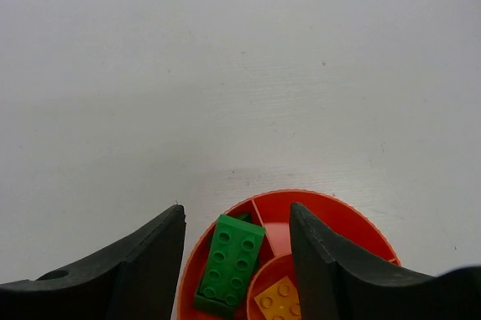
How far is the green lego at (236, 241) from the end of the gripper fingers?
approx. 6.9 centimeters
